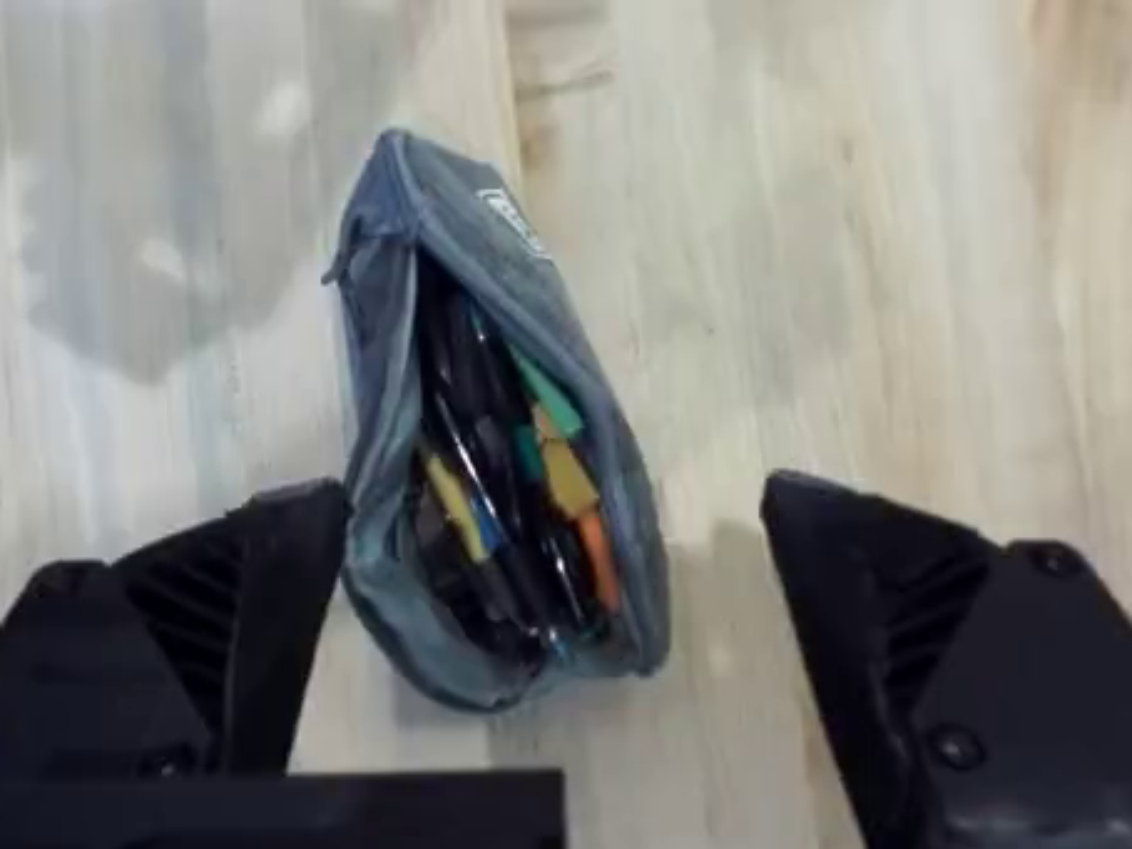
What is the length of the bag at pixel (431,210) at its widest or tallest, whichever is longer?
22.1 centimeters

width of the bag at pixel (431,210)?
8.9 centimeters

